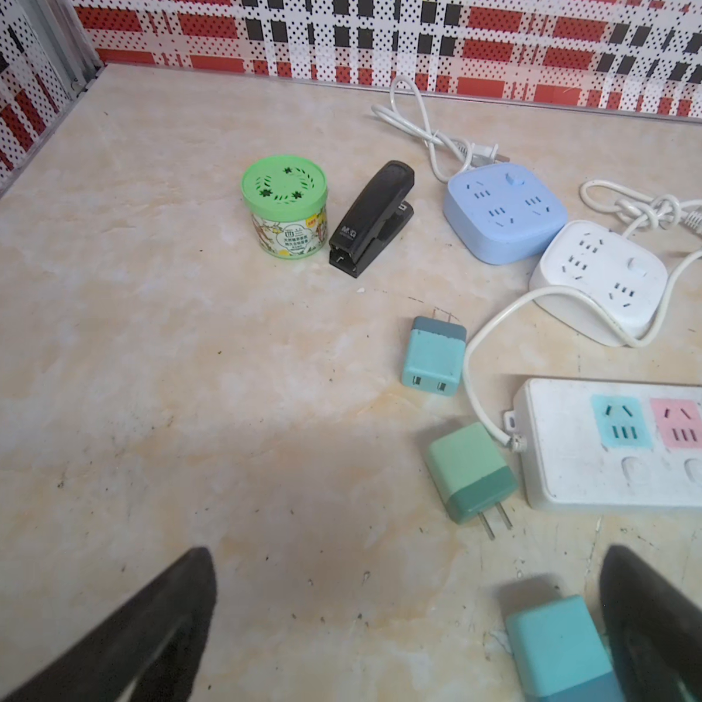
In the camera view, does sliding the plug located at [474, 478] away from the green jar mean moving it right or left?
right
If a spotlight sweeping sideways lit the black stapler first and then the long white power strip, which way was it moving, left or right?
right
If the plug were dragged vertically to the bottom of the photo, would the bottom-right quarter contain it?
yes
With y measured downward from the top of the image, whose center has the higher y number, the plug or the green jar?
the plug
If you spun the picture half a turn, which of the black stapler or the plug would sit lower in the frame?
the black stapler
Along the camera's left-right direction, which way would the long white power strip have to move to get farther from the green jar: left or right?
right
